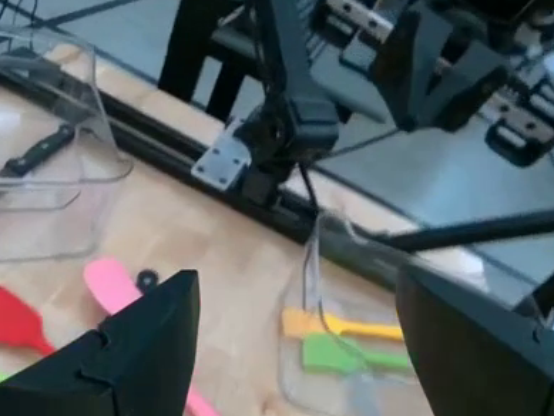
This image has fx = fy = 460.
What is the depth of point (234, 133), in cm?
66.9
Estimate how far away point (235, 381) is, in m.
0.403
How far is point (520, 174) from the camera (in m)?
3.543
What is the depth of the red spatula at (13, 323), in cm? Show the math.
Real size ≈ 3.5 cm
Endpoints: (0, 343), (27, 305)
Size in pixels = sqrt((27 - 0)^2 + (343 - 305)^2) = 47 px
Distance = focal length * real size / size in pixels = 460 * 3.5 / 47 = 34.3 cm
